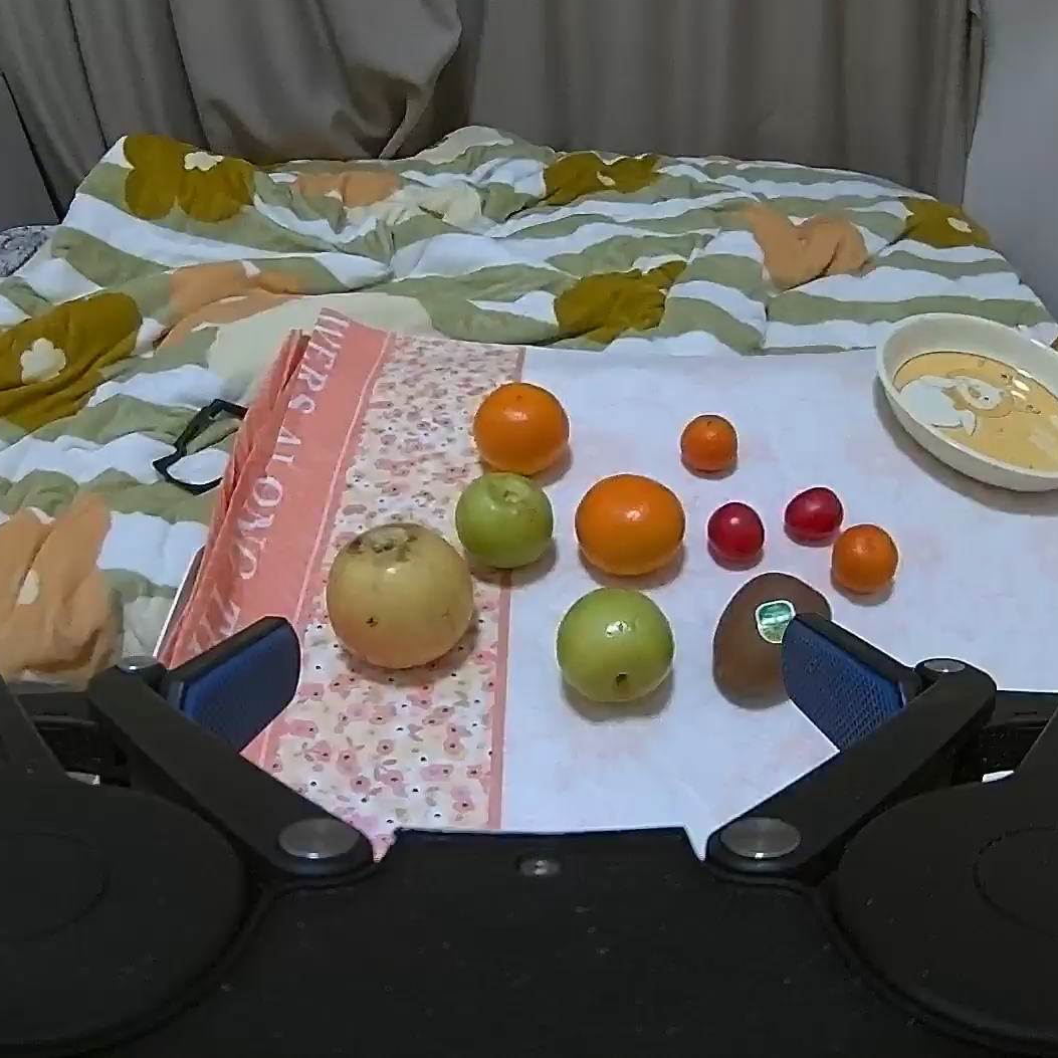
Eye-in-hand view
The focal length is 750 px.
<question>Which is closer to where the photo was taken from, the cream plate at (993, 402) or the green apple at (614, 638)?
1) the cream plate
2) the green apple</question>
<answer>2</answer>
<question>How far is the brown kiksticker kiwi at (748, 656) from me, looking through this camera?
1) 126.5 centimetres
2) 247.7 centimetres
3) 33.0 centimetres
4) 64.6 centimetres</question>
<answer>3</answer>
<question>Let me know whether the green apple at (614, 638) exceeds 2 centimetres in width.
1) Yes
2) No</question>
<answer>1</answer>
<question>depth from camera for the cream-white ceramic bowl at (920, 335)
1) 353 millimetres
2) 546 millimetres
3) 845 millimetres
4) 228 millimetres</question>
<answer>2</answer>
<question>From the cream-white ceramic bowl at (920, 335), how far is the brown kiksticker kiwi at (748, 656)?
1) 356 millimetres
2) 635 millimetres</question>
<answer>1</answer>
